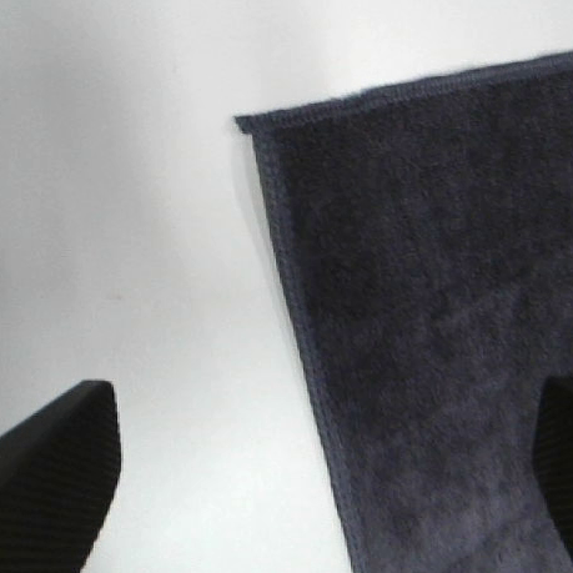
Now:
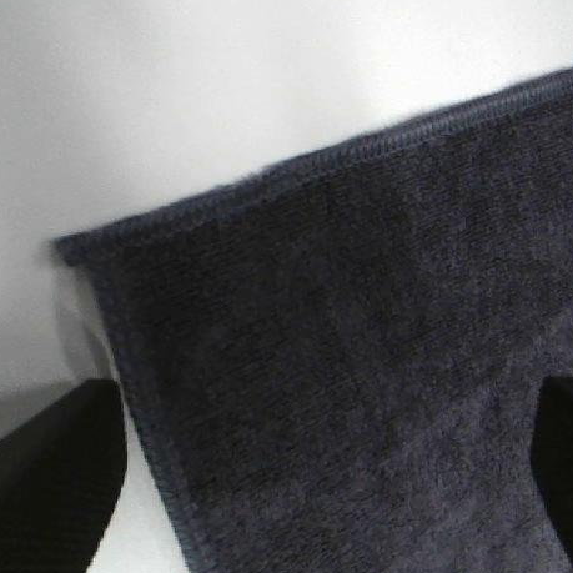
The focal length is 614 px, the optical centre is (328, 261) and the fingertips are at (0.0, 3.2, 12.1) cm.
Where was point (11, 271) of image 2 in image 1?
[208, 133]
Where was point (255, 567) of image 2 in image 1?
[347, 375]
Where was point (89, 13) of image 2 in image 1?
out of view
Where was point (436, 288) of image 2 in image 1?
[480, 198]
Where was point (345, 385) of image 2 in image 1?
[412, 257]
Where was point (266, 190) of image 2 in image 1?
[363, 104]
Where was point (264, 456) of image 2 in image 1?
[355, 295]
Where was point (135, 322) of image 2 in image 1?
[281, 176]
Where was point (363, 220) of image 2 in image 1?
[429, 137]
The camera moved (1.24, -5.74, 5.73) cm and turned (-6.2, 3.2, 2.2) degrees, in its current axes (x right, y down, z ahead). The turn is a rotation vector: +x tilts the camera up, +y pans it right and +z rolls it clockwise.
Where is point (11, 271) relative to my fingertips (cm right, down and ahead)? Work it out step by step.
Match in image 1: (208, 133)
Lens distortion: small
Corrected for the turn = (208, 133) rotated by (6.2, -3.2, -2.2) degrees = (162, 65)
Disparity in y = 65 - 271 = -206 px
Pixels from centre = 65 - 261 = -196 px
Depth = (focal length · move down - pixels from centre · move ahead) / disparity = (614 · (-5.74) - (-196) · 5.73) / (-206) = (-3524.36 - (-1123.08)) / (-206) = -2401.28 / (-206) = 11.7 cm
Right of the camera = (x - centre x) · depth / focal length = (11 - 328) · 11.7 / 614 = -6.0 cm
Down from the camera = (y - centre y) · depth / focal length = (271 - 261) · 11.7 / 614 = 0.2 cm
Offset = (right, down, depth) - fingertips = (-6.0, 0.2, 11.7) - (0.0, 3.2, 12.1) = (-6.0, -3.0, -0.4) cm
Between the fingers? no
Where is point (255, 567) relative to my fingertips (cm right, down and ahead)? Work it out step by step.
Match in image 1: (347, 375)
Lens distortion: small
Corrected for the turn = (347, 375) rotated by (6.2, -3.2, -2.2) degrees = (316, 307)
Disparity in y = 307 - 567 = -260 px
Pixels from centre = 307 - 261 = 46 px
Depth = (focal length · move down - pixels from centre · move ahead) / disparity = (614 · (-5.74) - 46 · 5.73) / (-260) = (-3524.36 - 263.58) / (-260) = -3787.94 / (-260) = 14.6 cm
Right of the camera = (x - centre x) · depth / focal length = (255 - 328) · 14.6 / 614 = -1.7 cm
Down from the camera = (y - centre y) · depth / focal length = (567 - 261) · 14.6 / 614 = 7.3 cm
Offset = (right, down, depth) - fingertips = (-1.7, 7.3, 14.6) - (0.0, 3.2, 12.1) = (-1.7, 4.1, 2.5) cm
Between the fingers? no
